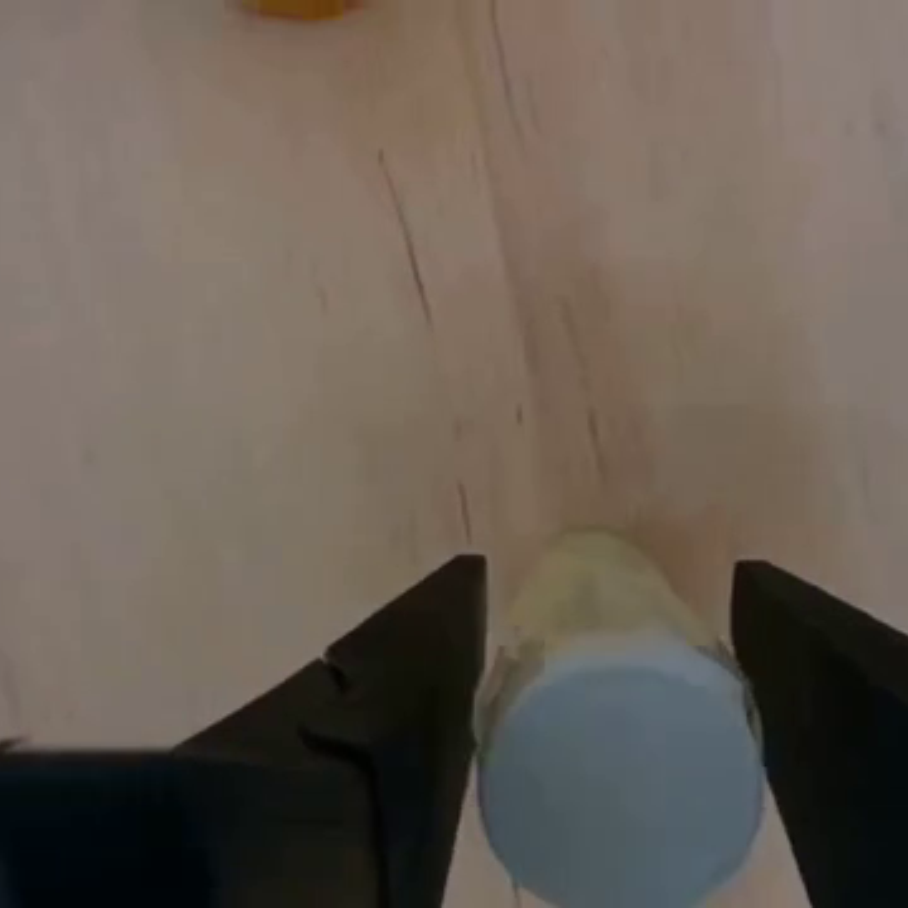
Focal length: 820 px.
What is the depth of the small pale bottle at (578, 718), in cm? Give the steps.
Actual size ≈ 2.4 cm
Opposite edges: (475, 718), (757, 718)
Apparent size = 757 - 475 = 282 px
Distance from the camera = focal length · actual size / apparent size = 820 · 2.4 / 282 = 7.0 cm
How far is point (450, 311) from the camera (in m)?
0.126
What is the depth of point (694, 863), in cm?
6.9
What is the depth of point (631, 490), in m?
0.130
